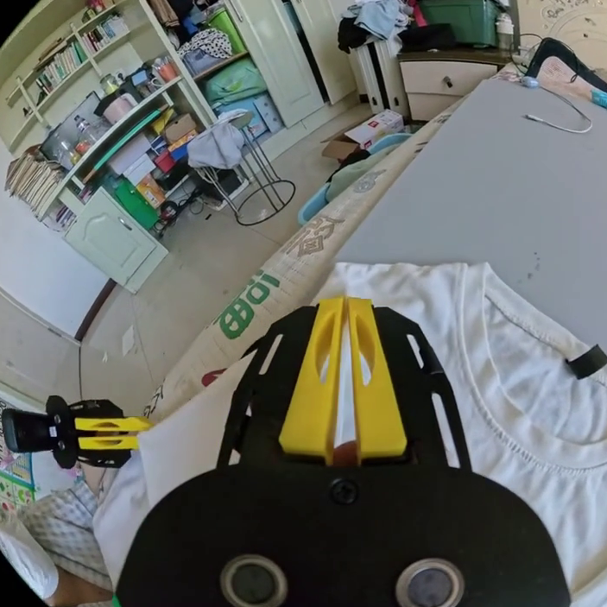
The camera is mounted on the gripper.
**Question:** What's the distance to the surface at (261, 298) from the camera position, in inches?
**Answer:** 11.2 in

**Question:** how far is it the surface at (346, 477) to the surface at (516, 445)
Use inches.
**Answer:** 5.5 in

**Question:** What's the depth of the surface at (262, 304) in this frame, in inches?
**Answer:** 10.9 in

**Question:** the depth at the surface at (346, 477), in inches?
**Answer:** 1.8 in

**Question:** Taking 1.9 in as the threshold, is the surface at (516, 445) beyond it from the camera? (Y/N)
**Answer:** Y

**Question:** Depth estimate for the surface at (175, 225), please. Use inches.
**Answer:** 67.7 in

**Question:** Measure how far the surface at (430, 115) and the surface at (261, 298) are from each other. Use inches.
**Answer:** 52.4 in

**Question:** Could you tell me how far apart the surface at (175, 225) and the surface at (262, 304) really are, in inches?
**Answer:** 71.7 in

